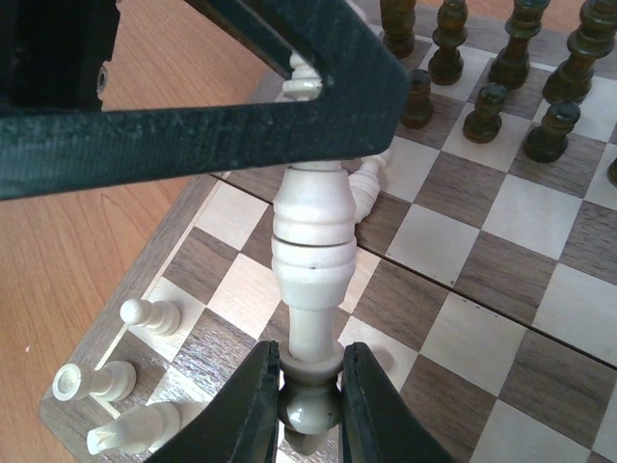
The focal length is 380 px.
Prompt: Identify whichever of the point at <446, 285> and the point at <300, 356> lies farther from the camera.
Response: The point at <446, 285>

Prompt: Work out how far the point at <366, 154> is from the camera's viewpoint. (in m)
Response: Roughly 0.067 metres

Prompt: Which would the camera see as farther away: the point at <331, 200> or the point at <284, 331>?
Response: The point at <284, 331>

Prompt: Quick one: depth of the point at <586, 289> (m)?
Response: Roughly 0.141 metres

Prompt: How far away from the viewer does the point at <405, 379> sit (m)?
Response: Roughly 0.146 metres

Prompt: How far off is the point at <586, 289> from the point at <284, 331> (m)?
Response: Roughly 0.120 metres

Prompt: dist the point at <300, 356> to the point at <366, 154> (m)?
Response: Roughly 0.044 metres

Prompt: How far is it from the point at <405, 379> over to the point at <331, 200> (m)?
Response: Roughly 0.103 metres

